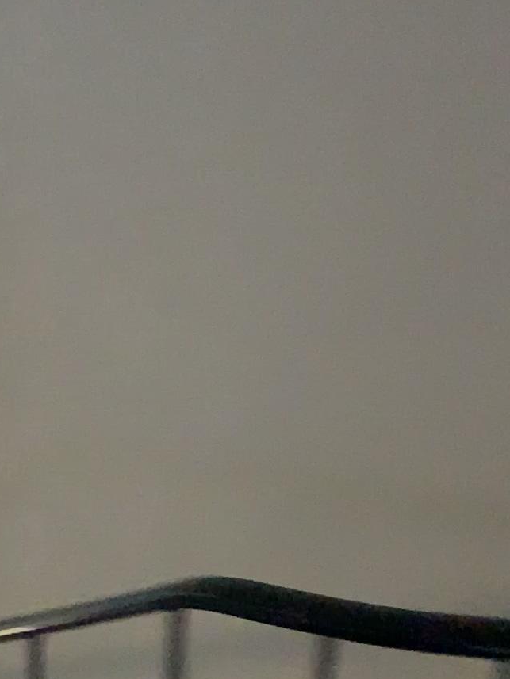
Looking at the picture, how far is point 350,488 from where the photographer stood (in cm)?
145

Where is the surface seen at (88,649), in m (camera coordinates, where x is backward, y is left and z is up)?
(-1.69, 0.23, -0.42)

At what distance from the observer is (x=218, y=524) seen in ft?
5.07

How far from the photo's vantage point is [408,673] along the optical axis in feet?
4.81

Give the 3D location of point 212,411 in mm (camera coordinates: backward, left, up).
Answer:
(-1511, 50, -85)

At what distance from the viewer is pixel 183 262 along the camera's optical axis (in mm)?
1483

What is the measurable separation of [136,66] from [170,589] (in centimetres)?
59

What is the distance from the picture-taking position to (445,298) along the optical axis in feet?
4.41

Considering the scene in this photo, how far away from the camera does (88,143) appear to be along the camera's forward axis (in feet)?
4.95

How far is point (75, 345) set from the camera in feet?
5.20

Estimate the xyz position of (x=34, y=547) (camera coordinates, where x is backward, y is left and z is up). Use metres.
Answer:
(-1.70, 0.30, -0.28)

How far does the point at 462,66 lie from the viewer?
1.28 meters

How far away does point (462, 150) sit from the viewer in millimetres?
1299
